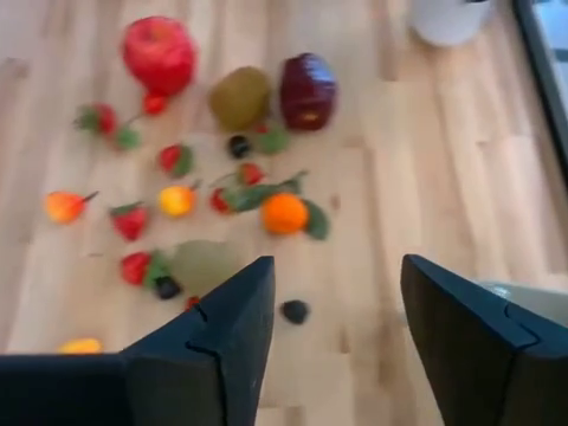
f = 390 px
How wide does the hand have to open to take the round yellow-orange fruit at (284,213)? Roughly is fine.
Measured across, the round yellow-orange fruit at (284,213) comes to 5 cm.
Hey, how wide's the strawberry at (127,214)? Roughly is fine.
For the strawberry at (127,214), the width is 3 cm.
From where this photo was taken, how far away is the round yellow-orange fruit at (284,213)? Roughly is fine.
Measured from the camera, the round yellow-orange fruit at (284,213) is 37 cm away.
